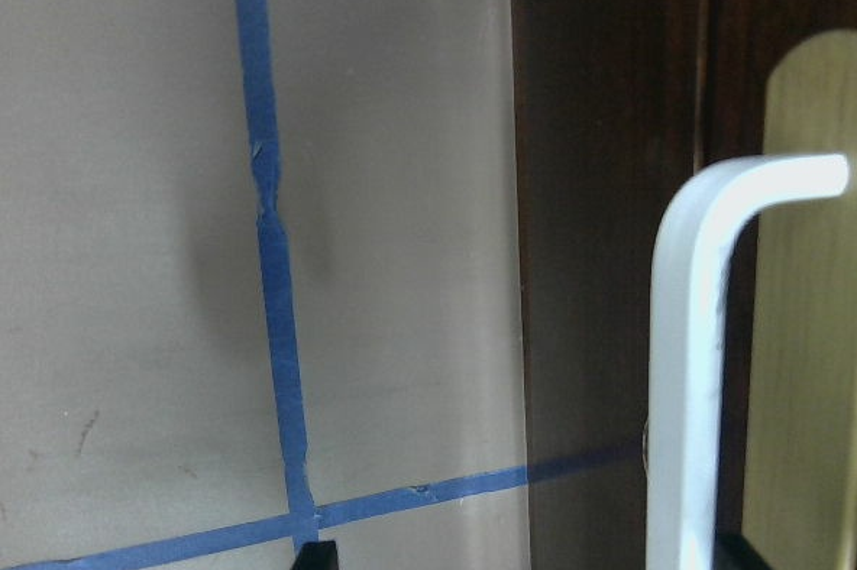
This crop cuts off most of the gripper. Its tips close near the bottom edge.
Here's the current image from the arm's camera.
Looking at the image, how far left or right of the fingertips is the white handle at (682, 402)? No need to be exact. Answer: 27 millimeters right
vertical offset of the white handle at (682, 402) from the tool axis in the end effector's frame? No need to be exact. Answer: 46 millimeters up
